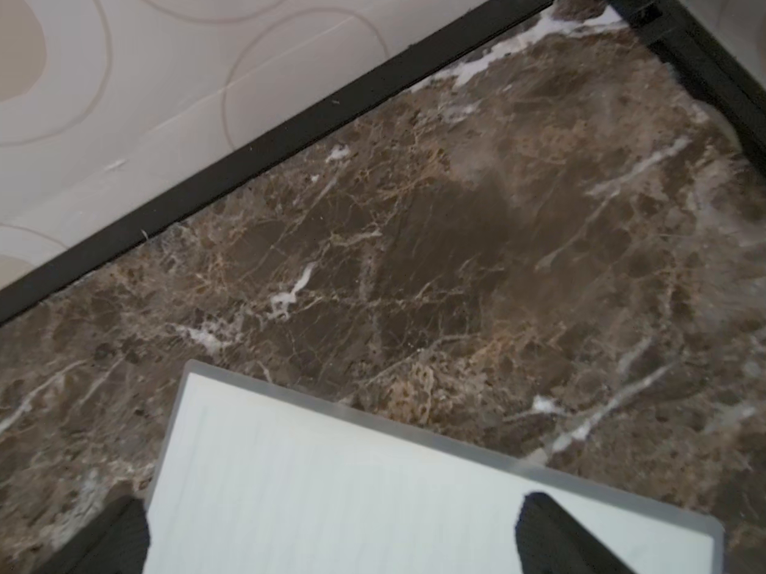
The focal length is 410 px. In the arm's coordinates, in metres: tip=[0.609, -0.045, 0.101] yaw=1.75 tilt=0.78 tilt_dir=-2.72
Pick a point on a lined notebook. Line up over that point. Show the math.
Lined notebook: pixel (332, 521)
Where the gripper would land: (376, 473)
Offset right in the picture ≈ -0.019 m
Offset up in the picture ≈ -0.018 m
Picture right, in the arm's axes = (cos(yaw), sin(yaw)) = (cos(1.75), sin(1.75)) = (-0.178, 0.984)
Picture up, in the arm's axes = (-sin(yaw), cos(yaw)) = (-0.984, -0.178)
Move = offset right × picture right + offset up × picture up = -0.019 × (-0.178, 0.984) + (-0.018) × (-0.984, -0.178) = (0.021, -0.015) m
Target = tip + move = (0.609, -0.045) + (0.021, -0.015) = (0.630, -0.060) m
Distance to move = √(0.021² + (-0.015)²) = 0.026 m
Lined up before the move (within 0.02 m)? 0.026 ≥ 0.02, so no
